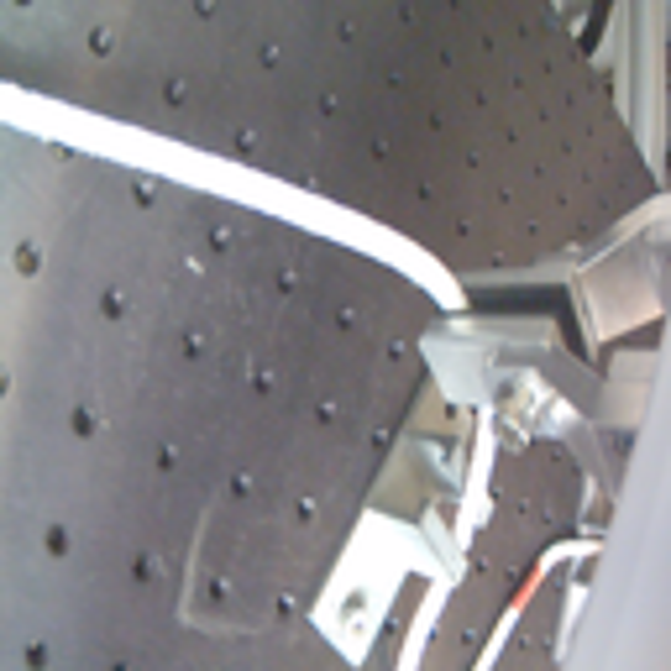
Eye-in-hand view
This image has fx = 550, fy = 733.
Find the depth of the surface at [128, 275]. Tell me briefly. -> It's about 13.7 centimetres away.
Assess if the surface at [123, 112] is at a larger distance from the camera than the surface at [285, 558]. (Y/N) -> N.
distance camera the surface at [416, 364]
Tell me briefly. -> The camera is 20.0 centimetres from the surface at [416, 364].
distance camera the surface at [191, 128]
Tell me briefly. -> About 14.9 centimetres from the camera.
how far away is the surface at [186, 395] from the surface at [123, 112]
Tell me briefly. -> roughly 6.0 centimetres
Length of the straight line joining the surface at [285, 558] and the surface at [191, 207]? Tell me briefly. -> Straight line: 8.4 centimetres.
